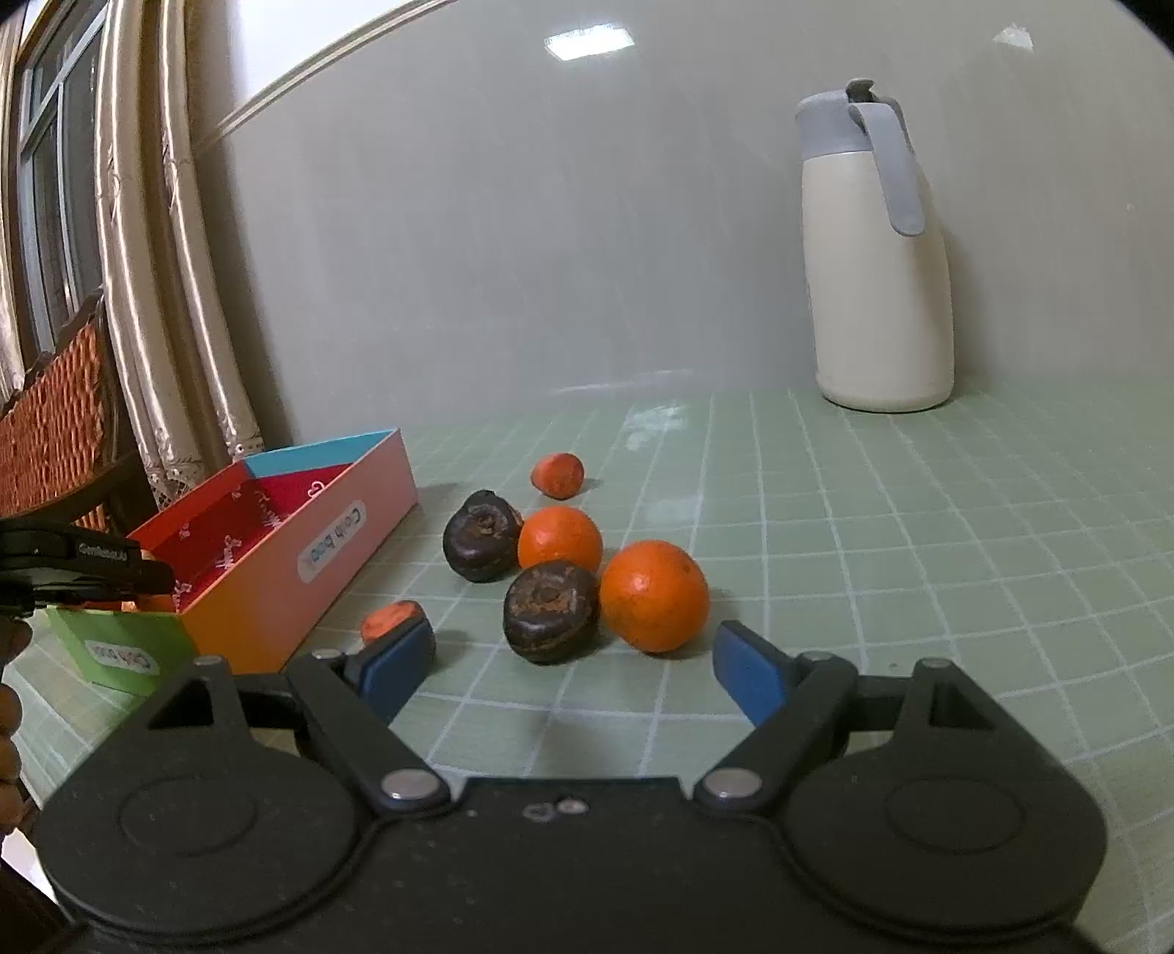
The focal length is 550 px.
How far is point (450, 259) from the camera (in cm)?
58.1
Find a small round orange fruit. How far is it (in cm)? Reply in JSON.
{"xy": [556, 475], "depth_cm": 34.8}
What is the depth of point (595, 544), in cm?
24.8
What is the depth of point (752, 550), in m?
0.256
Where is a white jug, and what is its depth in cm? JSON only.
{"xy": [874, 249], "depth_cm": 33.2}
